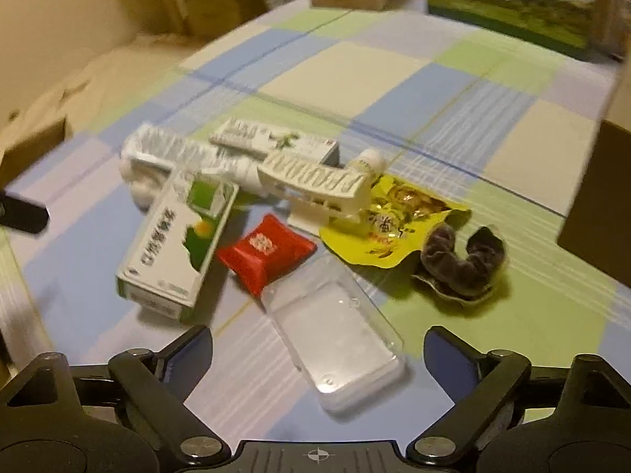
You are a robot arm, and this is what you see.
### Switching this landscape shot to portrait by rotating it 90 degrees to the left, is the yellow packet located at 402,212 above or below the red packet located at 272,248?
Above

### Which direction, right or left, in the image should the yellow packet located at 402,212 be carried to place it onto the red packet located at 272,248?
Left

